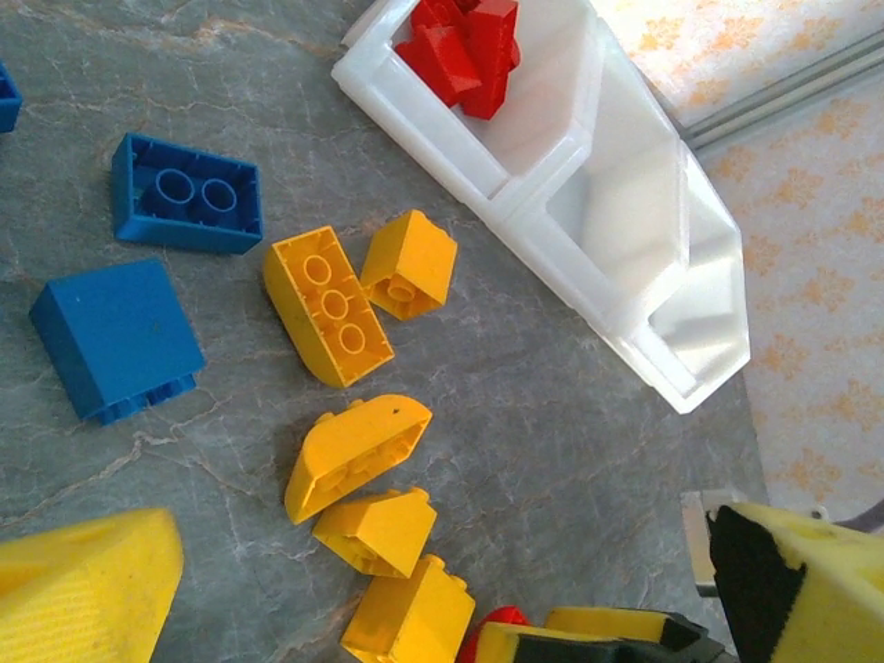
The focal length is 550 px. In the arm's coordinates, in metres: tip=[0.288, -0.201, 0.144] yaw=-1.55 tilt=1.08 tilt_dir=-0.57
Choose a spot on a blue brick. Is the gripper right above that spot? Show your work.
Blue brick: pixel (115, 332)
Going straight down, the gripper lands at: (160, 537)
Offset right in the picture ≈ -0.034 m
Offset up in the picture ≈ 0.056 m
Picture right, in the arm's axes = (cos(yaw), sin(yaw)) = (cos(-1.55), sin(-1.55)) = (0.021, -1.000)
Picture up, in the arm's axes = (-sin(yaw), cos(yaw)) = (1.000, 0.021)
Move = offset right × picture right + offset up × picture up = -0.034 × (0.021, -1.000) + 0.056 × (1.000, 0.021) = (0.055, 0.035) m
New position = tip + move = (0.288, -0.201) + (0.055, 0.035) = (0.343, -0.166) m
Length of the move = √(0.055² + 0.035²) = 0.065 m
Lined up (within 0.02 m)? 0.065 ≥ 0.02, so no
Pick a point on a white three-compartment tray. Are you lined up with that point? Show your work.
White three-compartment tray: pixel (618, 252)
Going straight down, the gripper lands at: (160, 537)
Offset right in the picture ≈ 0.272 m
Offset up in the picture ≈ 0.197 m
Picture right, in the arm's axes = (cos(yaw), sin(yaw)) = (cos(-1.55), sin(-1.55)) = (0.021, -1.000)
Picture up, in the arm's axes = (-sin(yaw), cos(yaw)) = (1.000, 0.021)
Move = offset right × picture right + offset up × picture up = 0.272 × (0.021, -1.000) + 0.197 × (1.000, 0.021) = (0.203, -0.268) m
New position = tip + move = (0.288, -0.201) + (0.203, -0.268) = (0.491, -0.469) m
Length of the move = √(0.203² + (-0.268)²) = 0.336 m
Lined up (within 0.02 m)? 0.336 ≥ 0.02, so no
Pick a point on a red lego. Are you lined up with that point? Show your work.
Red lego: pixel (492, 20)
Going straight down, the gripper lands at: (160, 537)
Offset right in the picture ≈ 0.115 m
Offset up in the picture ≈ 0.283 m
Picture right, in the arm's axes = (cos(yaw), sin(yaw)) = (cos(-1.55), sin(-1.55)) = (0.021, -1.000)
Picture up, in the arm's axes = (-sin(yaw), cos(yaw)) = (1.000, 0.021)
Move = offset right × picture right + offset up × picture up = 0.115 × (0.021, -1.000) + 0.283 × (1.000, 0.021) = (0.285, -0.109) m
New position = tip + move = (0.288, -0.201) + (0.285, -0.109) = (0.573, -0.310) m
Length of the move = √(0.285² + (-0.109)²) = 0.305 m
Lined up (within 0.02 m)? 0.305 ≥ 0.02, so no
